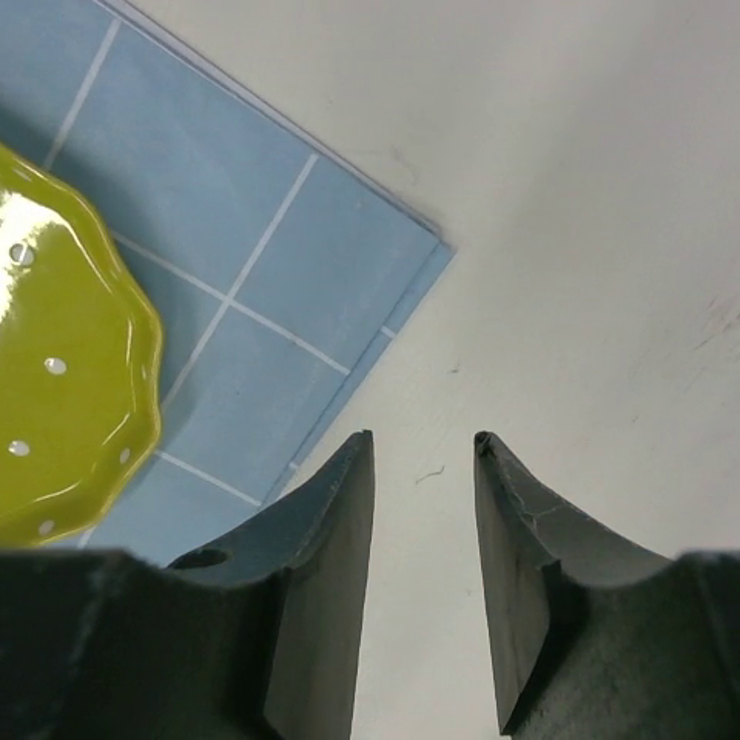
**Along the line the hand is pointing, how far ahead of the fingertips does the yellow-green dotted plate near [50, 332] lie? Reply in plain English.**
85 millimeters from the fingertips.

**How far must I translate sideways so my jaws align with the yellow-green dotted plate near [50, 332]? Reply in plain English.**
Maybe 153 millimeters to the left.

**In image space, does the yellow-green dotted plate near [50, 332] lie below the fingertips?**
No.

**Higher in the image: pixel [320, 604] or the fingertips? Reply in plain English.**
In the image, the fingertips appear higher than pixel [320, 604].

